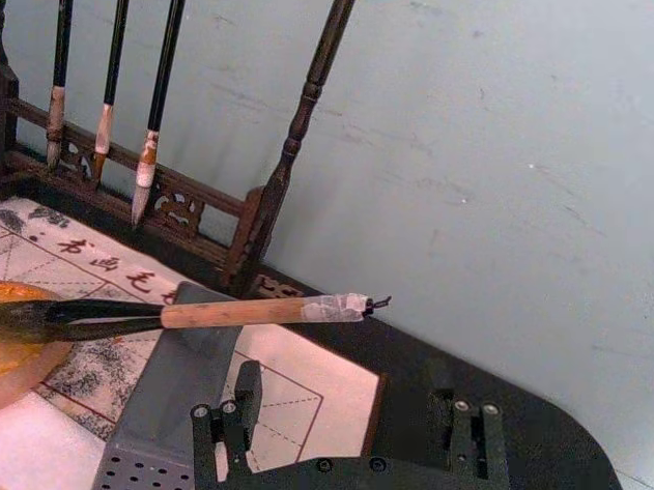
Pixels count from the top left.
Query: Estimate how far from the lens the spot at pixel <405, 162> is. [centimeters] Roughly is fine. Tell me briefly.
Result: About 39 centimetres from the camera.
Query: Guess how far the spot at pixel <290, 93> is from the lens. [centimeters] Roughly is fine. Answer in a sentence.
Result: I'd say 39 centimetres.
Query: Depth to the spot at pixel <47, 95>, please. [centimeters] Roughly is fine. Tell me briefly.
Result: 46 centimetres from the camera.
Query: What distance is the spot at pixel <116, 226> from the camera at in centimeters? Roughly is fine. Answer in a sentence.
Result: Its depth is about 41 centimetres.
Query: What's the camera's distance to the spot at pixel <304, 384> in centimeters? Roughly is fine. Tell me briefly.
Result: Roughly 32 centimetres.
